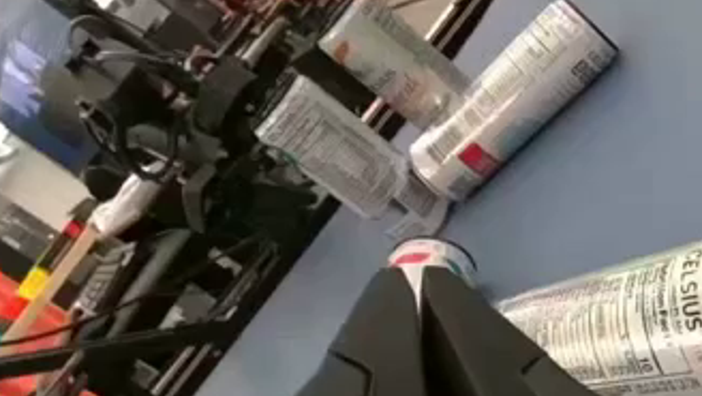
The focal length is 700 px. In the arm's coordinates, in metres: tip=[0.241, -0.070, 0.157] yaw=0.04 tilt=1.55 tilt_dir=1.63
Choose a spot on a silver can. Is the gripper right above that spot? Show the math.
Silver can: at (666, 326)
Going straight down, the gripper lands: below the image
Error right in the image ≈ 0.007 m
Error up in the image ≈ 0.084 m
Image right, in the arm's axes = (cos(yaw), sin(yaw)) = (cos(0.04), sin(0.04)) = (0.999, 0.040)
Image up, in the arm's axes = (-sin(yaw), cos(yaw)) = (-0.040, 0.999)
Move = error right × image right + error up × image up = 0.007 × (0.999, 0.040) + 0.084 × (-0.040, 0.999) = (0.004, 0.084) m
Goal = tip + move = (0.241, -0.070) + (0.004, 0.084) = (0.245, 0.014) m
Distance to move = √(0.004² + 0.084²) = 0.084 m
Lined up (within 0.02 m)? 0.084 ≥ 0.02, so no
